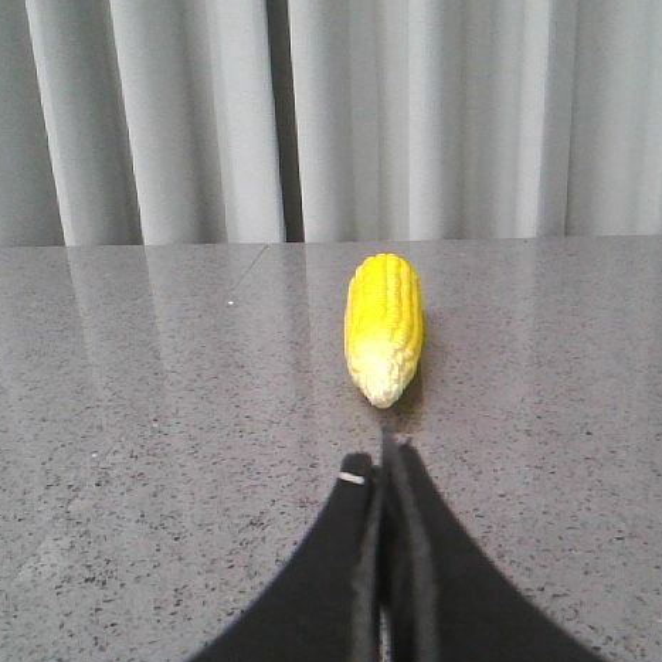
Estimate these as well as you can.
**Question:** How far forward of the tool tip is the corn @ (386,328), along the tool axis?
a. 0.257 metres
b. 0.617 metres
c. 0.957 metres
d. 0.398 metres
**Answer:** a.

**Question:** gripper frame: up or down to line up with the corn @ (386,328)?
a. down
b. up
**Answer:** a.

